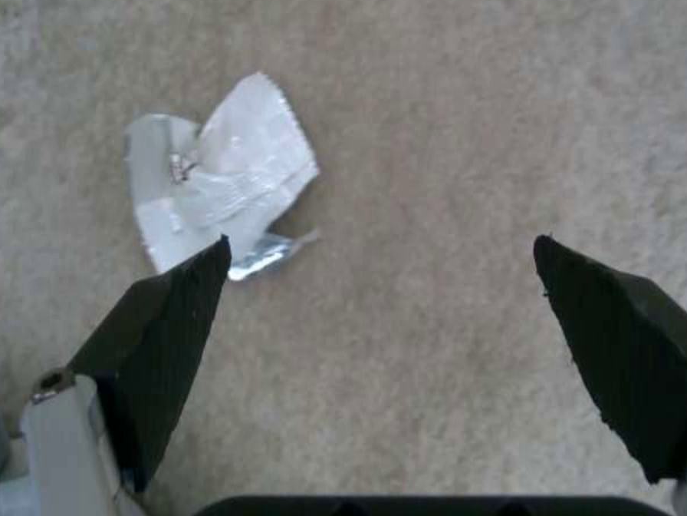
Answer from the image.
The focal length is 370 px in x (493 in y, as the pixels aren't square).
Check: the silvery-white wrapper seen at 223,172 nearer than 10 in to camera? Yes.
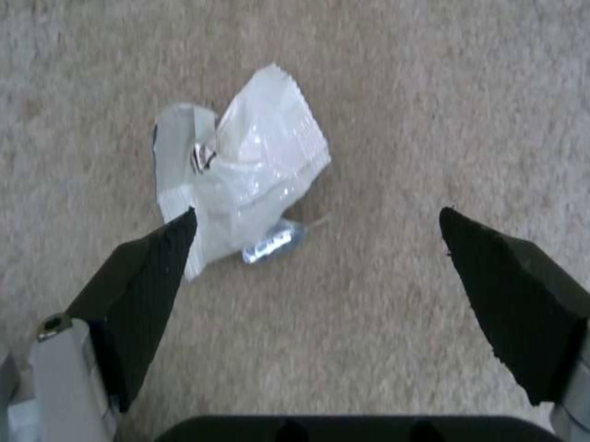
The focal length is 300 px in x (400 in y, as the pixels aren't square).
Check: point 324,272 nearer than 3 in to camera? No.
